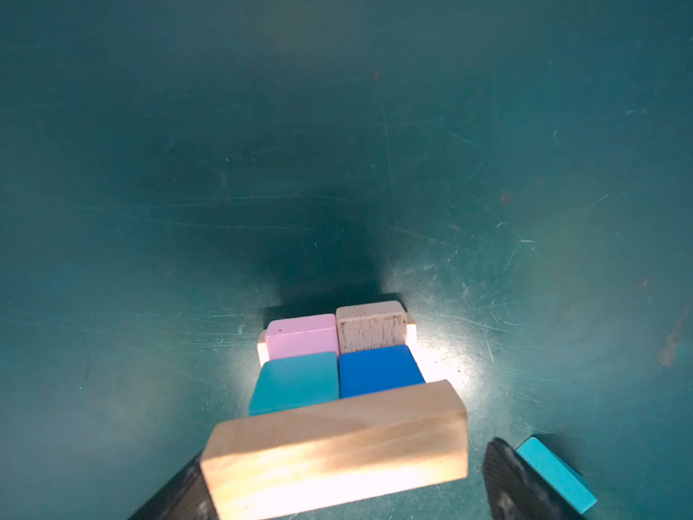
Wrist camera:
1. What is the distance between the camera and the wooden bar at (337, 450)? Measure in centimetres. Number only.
7.9
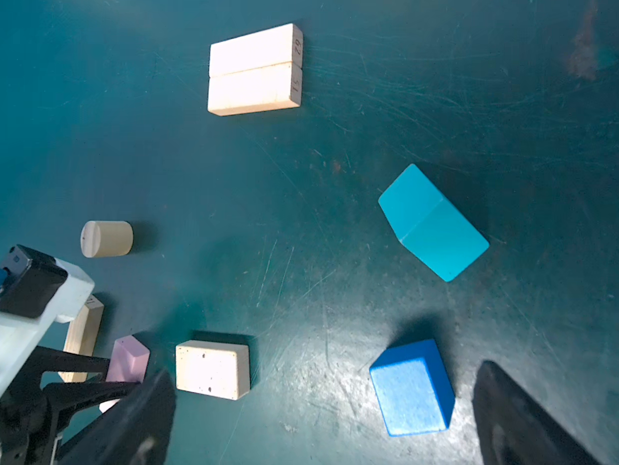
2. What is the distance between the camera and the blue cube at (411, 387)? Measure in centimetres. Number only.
16.7
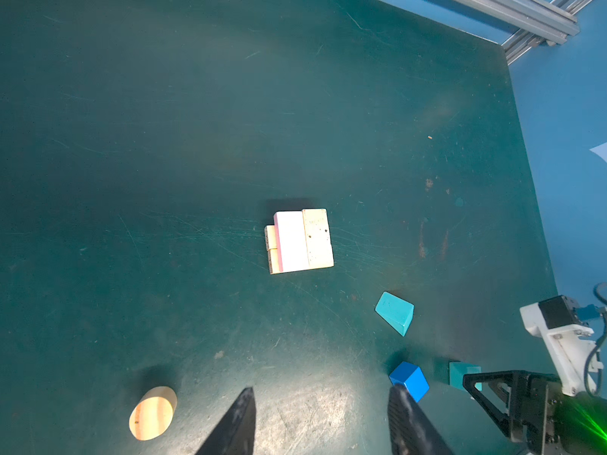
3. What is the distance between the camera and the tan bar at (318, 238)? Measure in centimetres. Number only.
28.5
